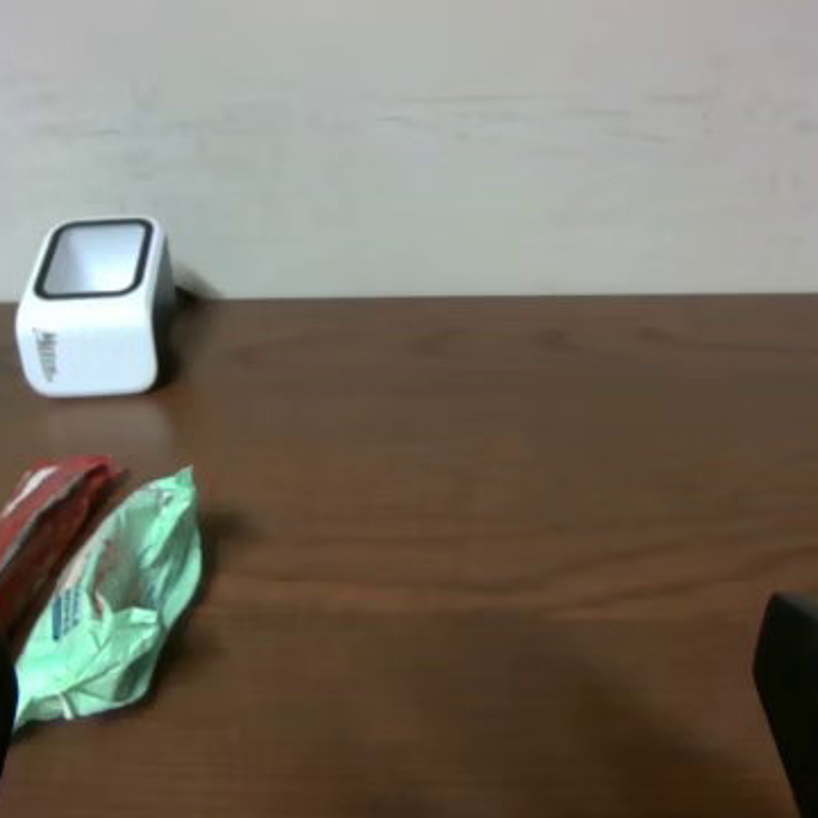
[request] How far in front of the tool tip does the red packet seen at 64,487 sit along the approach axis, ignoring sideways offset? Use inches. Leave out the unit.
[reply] 9.4
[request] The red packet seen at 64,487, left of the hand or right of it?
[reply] left
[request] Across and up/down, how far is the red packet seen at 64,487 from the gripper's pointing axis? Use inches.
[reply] 5.9 to the left, 4.5 down
